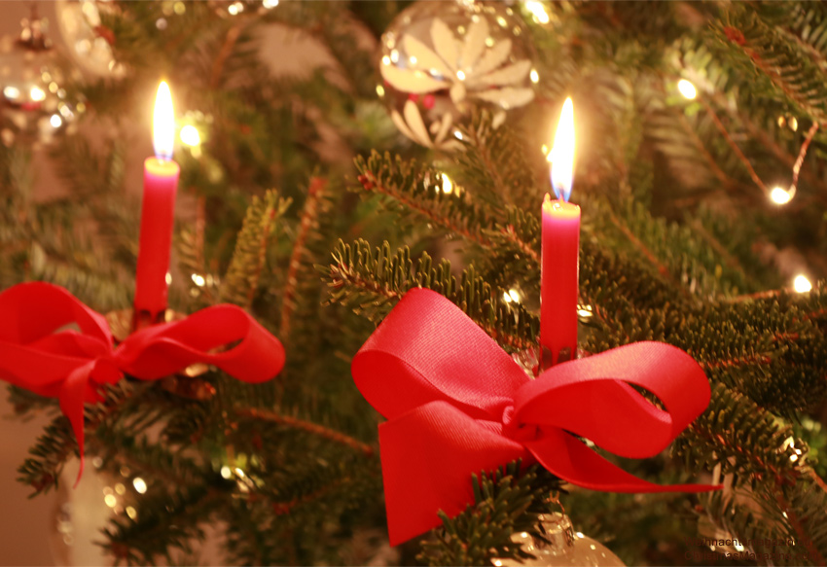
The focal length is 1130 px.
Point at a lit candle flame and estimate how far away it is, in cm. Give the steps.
Pixel: (563, 153)
Opposite edges: (559, 197), (567, 98)
Span in the image = √((567 − 559)² + (197 − 98)²) = 99 px
Real span ≈ 3.3 cm
Depth = focal length × real span ÷ span in the image = 1130 × 3.3 ÷ 99 = 37.7 cm
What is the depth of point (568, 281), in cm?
35.8
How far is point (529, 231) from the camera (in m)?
0.41
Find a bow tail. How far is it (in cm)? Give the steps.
Pixel: (593, 466)
Opposite edges: (525, 444), (712, 489)
Span in the image = √((712 − 525)² + (489 − 444)²) = 192 px
Real span ≈ 6.1 cm
Depth = focal length × real span ÷ span in the image = 1130 × 6.1 ÷ 192 = 35.9 cm
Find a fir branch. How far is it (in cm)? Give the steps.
Pixel: (400, 275)
Opposite edges: (332, 264), (538, 324)
Span in the image = √((538 − 332)² + (324 − 264)²) = 215 px
Real span ≈ 7.5 cm
Depth = focal length × real span ÷ span in the image = 1130 × 7.5 ÷ 215 = 39.4 cm
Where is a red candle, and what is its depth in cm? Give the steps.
Pixel: (559, 252)
Opposite edges: (556, 363), (567, 98)
Span in the image = √((567 − 556)² + (363 − 98)²) = 265 px
Real span ≈ 8.4 cm
Depth = focal length × real span ÷ span in the image = 1130 × 8.4 ÷ 265 = 35.8 cm
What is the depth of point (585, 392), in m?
0.35
